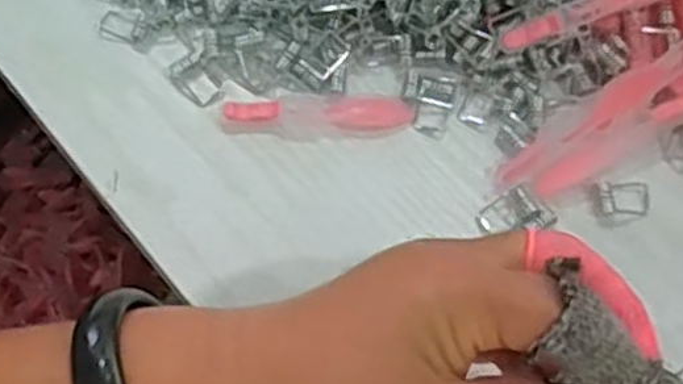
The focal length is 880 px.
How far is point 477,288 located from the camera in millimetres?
247

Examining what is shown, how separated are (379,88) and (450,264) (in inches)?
5.46

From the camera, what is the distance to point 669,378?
321mm

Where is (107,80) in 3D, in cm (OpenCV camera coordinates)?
(-9.9, -4.7, 37.0)

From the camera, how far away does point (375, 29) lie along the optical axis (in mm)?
379

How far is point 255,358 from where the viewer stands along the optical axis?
25.7 cm

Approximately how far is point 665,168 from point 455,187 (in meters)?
0.089

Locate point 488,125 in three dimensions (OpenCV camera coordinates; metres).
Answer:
(0.062, -0.028, 0.371)

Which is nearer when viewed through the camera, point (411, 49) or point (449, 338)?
point (449, 338)

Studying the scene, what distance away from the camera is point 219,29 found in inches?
14.76

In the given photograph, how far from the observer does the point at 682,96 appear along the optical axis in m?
0.366

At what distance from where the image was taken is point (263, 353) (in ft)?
0.842

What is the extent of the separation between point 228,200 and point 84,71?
0.282 ft

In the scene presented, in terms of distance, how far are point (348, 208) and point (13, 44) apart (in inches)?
6.33

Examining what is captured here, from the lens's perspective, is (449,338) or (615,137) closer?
(449,338)

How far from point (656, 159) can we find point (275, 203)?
0.523 feet

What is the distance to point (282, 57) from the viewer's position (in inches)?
14.76

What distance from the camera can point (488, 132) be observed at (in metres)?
0.370

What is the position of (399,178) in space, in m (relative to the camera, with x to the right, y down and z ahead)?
(0.024, -0.006, 0.362)

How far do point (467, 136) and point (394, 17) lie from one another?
59 millimetres
